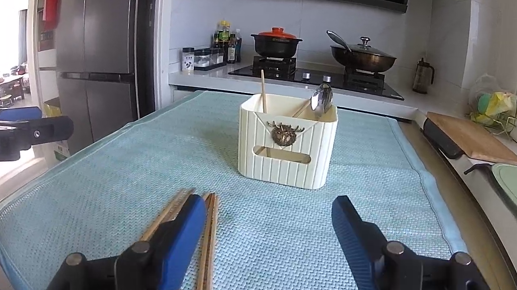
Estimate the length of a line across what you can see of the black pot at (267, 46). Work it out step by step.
Physical size ~ 20.3 cm
Edge pixels: (254, 45), (296, 49)
Apparent size = sqrt((296 - 254)**2 + (49 - 45)**2) = 42 px
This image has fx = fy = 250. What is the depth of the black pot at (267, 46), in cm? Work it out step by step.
Distance = focal length * physical size / apparent size = 250 * 20.3 / 42 = 120.8 cm
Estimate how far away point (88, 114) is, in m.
1.18
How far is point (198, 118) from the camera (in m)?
0.68
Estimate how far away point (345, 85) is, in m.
0.99
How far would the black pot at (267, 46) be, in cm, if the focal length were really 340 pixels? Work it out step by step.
Distance = focal length * physical size / apparent size = 340 * 20.3 / 42 = 164.3 cm
